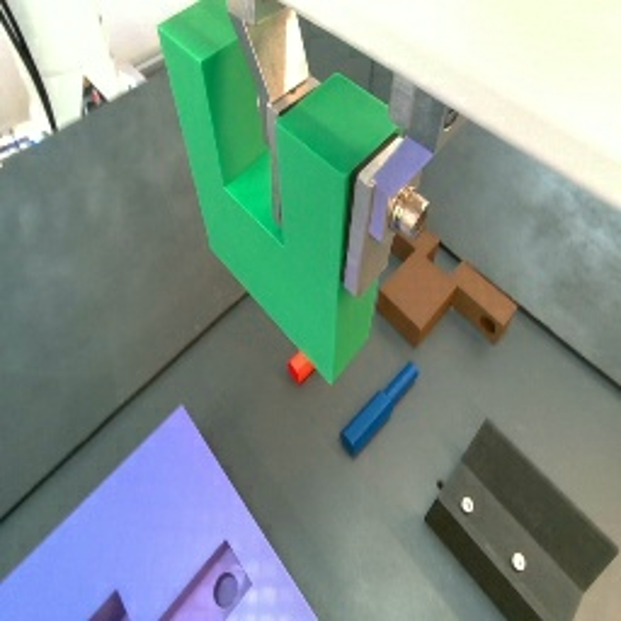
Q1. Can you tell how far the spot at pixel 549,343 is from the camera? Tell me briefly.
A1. Measured from the camera, the spot at pixel 549,343 is 0.433 m away.

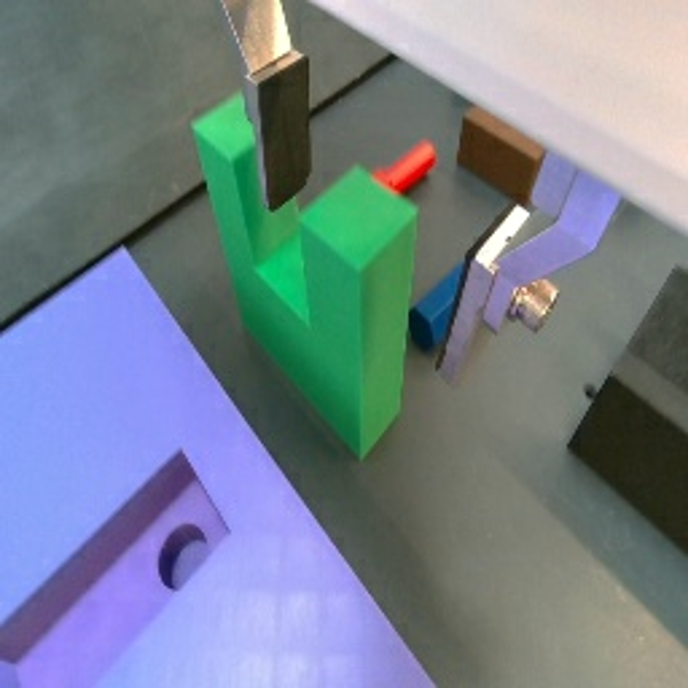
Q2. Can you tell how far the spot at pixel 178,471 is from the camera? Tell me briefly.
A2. Measured from the camera, the spot at pixel 178,471 is 0.164 m away.

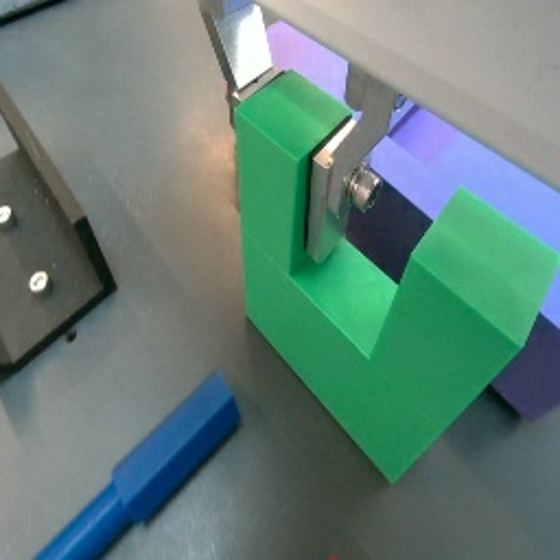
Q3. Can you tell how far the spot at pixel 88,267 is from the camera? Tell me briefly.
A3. Measured from the camera, the spot at pixel 88,267 is 0.198 m away.

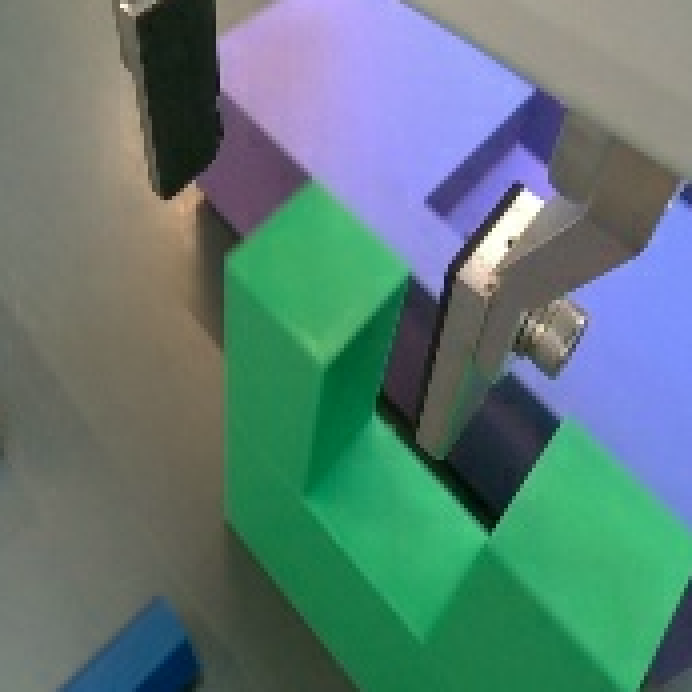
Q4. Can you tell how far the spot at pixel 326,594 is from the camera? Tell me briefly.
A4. Measured from the camera, the spot at pixel 326,594 is 0.179 m away.

